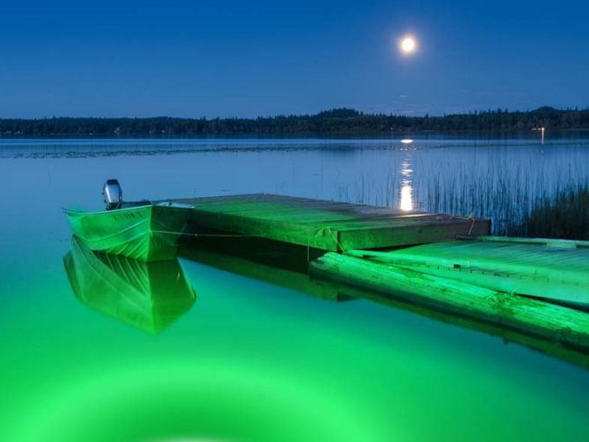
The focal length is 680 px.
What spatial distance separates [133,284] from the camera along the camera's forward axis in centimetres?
864

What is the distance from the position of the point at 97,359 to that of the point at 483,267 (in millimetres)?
3586

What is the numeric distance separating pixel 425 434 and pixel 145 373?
2340 millimetres

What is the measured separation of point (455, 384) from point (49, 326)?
406 centimetres

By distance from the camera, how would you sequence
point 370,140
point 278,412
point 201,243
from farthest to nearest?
point 370,140 → point 201,243 → point 278,412

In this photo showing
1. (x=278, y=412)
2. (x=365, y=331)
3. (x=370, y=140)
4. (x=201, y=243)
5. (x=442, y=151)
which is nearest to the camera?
(x=278, y=412)

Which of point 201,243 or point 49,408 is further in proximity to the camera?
point 201,243

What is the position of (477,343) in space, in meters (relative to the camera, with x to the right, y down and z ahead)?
(1.56, 1.05, 5.89)

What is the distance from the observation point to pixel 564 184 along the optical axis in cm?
1540

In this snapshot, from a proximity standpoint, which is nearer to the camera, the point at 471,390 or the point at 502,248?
the point at 471,390

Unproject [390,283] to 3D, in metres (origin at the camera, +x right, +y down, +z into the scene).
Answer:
(0.99, 0.64, 7.07)

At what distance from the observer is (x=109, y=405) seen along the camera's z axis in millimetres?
4801

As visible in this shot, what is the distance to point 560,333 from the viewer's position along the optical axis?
5.46m

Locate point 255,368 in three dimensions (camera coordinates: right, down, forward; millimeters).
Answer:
(-324, 1212, 5606)

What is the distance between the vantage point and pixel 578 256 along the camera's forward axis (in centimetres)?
651

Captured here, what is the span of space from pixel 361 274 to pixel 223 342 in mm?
1863

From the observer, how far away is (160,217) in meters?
9.00

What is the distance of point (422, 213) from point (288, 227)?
1.94 m

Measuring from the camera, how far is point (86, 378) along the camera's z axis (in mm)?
5407

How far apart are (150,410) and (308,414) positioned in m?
1.08

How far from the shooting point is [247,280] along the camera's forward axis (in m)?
8.71

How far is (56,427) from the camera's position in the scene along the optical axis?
4.47 meters

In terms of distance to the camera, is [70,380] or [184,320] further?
[184,320]
